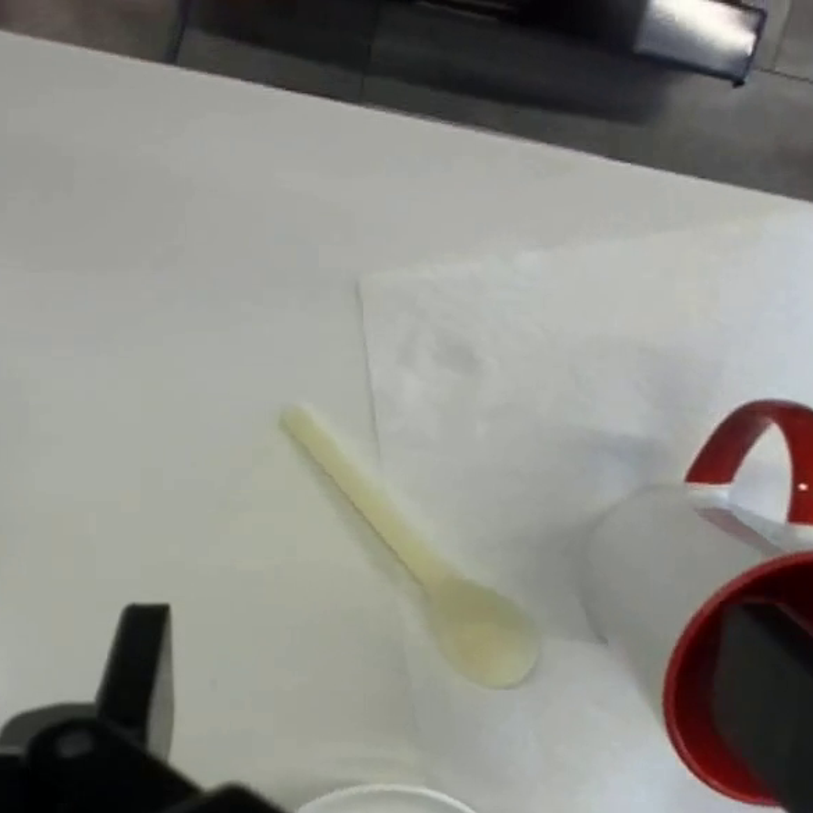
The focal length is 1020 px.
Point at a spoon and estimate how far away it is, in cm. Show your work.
Location: (415, 549)
Endpoints: (317, 468), (526, 677)
Size in pixels = sqrt((526 - 317)**2 + (677 - 468)**2) = 296 px
Real size ~ 12.8 cm
Distance from the camera = focal length * real size / size in pixels = 1020 * 12.8 / 296 = 44.1 cm
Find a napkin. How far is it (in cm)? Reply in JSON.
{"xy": [560, 326], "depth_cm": 39.1}
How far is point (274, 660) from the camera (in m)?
0.43
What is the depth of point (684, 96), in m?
1.09
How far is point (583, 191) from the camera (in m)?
0.38
